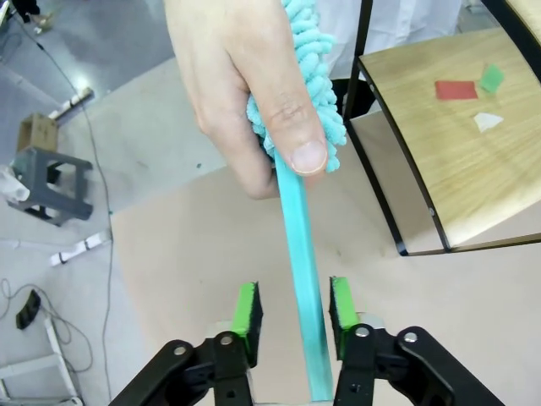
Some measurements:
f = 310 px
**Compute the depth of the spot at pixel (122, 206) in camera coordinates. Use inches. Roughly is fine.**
58 inches

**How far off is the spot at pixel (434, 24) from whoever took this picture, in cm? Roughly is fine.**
45 centimetres

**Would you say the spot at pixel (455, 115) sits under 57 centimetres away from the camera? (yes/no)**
yes

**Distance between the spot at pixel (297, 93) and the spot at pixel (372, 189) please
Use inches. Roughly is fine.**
13 inches

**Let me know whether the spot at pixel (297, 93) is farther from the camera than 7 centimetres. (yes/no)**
yes

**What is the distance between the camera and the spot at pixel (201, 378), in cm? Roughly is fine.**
9 centimetres

